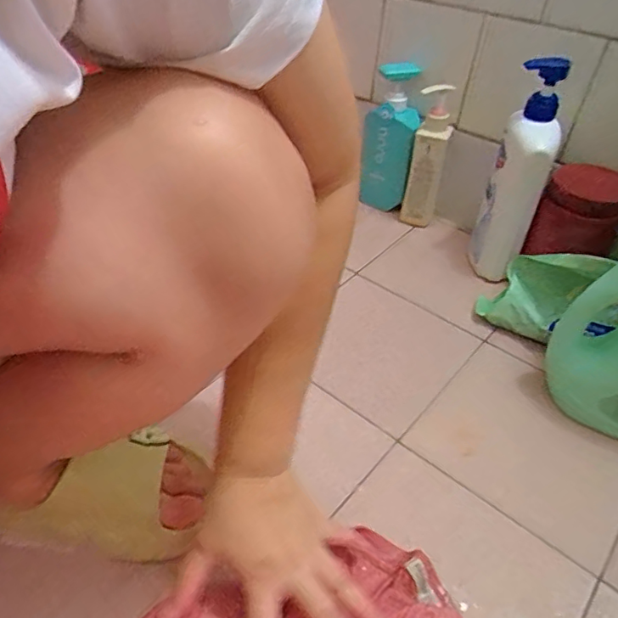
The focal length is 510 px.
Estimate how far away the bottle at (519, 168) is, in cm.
64.3
